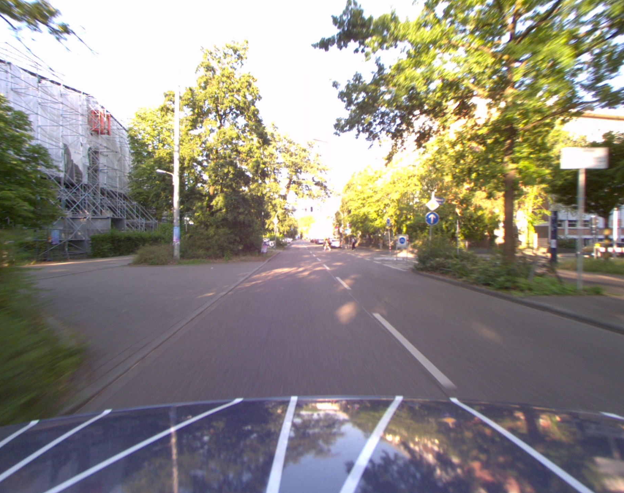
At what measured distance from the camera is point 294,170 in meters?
46.5

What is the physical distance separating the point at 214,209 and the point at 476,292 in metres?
16.5

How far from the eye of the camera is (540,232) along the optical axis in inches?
1462

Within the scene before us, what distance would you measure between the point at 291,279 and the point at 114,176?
34.8m

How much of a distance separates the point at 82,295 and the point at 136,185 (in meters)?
30.2

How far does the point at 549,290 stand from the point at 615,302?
119 cm

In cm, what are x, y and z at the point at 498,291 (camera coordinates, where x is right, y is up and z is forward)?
(485, -118, 845)

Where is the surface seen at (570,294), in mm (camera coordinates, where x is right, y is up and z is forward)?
(5935, -1104, 7532)

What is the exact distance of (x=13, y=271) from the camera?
194 inches

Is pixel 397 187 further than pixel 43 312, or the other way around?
pixel 397 187

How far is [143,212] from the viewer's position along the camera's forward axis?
126ft

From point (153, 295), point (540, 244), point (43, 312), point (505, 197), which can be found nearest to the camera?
point (43, 312)

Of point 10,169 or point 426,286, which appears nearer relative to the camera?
point 426,286

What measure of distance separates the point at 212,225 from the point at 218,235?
85cm

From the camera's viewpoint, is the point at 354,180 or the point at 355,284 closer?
the point at 355,284

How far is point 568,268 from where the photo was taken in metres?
14.2

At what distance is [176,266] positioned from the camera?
16.2 m

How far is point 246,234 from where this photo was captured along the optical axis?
22.6 meters

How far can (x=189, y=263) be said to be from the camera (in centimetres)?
1698

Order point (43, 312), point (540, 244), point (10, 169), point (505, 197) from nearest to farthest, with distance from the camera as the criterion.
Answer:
point (43, 312)
point (505, 197)
point (10, 169)
point (540, 244)

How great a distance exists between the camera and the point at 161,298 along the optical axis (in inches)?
324

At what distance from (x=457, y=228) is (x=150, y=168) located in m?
33.8

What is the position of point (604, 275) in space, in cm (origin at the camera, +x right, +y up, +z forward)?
(1103, -108, 1242)
